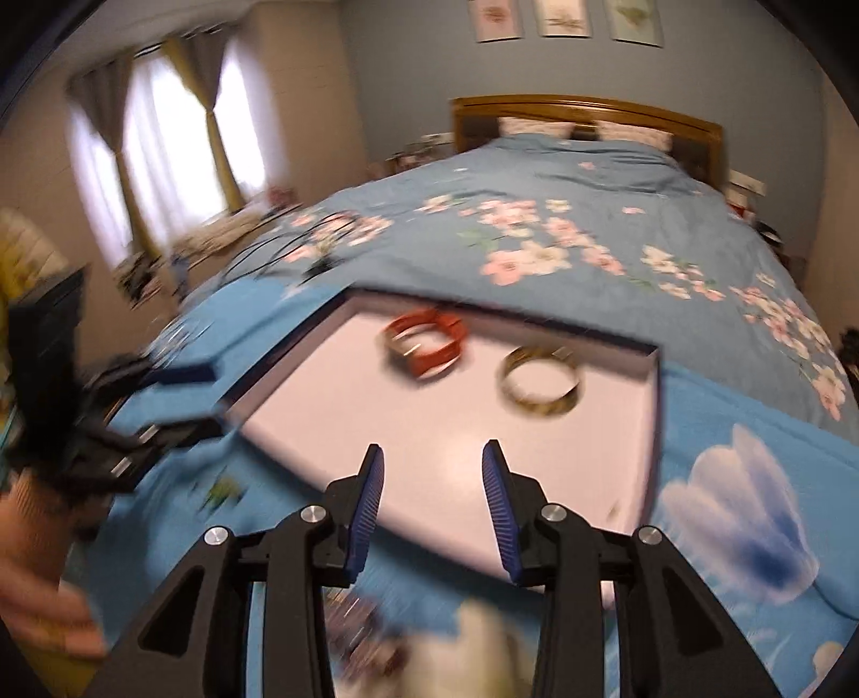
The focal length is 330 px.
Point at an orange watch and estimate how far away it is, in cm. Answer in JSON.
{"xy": [419, 362], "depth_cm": 25.0}
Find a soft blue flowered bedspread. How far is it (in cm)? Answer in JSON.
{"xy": [604, 236], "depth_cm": 63.8}
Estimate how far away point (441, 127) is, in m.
1.991
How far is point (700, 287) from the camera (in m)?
0.467
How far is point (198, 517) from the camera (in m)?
0.185
